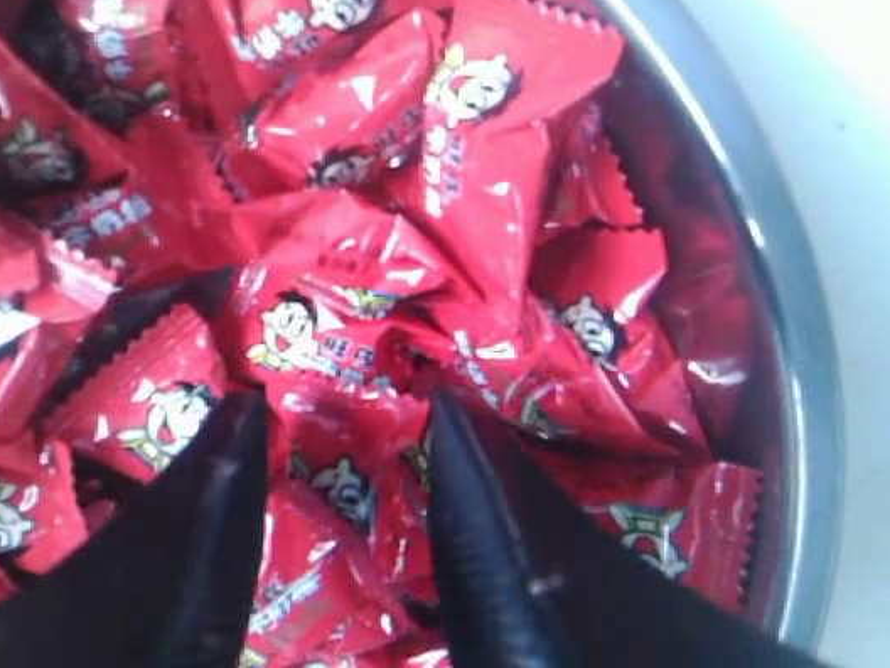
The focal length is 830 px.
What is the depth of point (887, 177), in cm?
15.4
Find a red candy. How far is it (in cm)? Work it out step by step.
Pixel: (140, 410)
Endpoints: (92, 457), (210, 339)
Size in the image = √((210 − 92)² + (457 − 339)²) = 167 px
Actual size ≈ 2.6 cm
Distance = focal length × actual size / size in the image = 830 × 2.6 / 167 = 12.9 cm
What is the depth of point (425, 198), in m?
0.126
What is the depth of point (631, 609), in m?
0.067
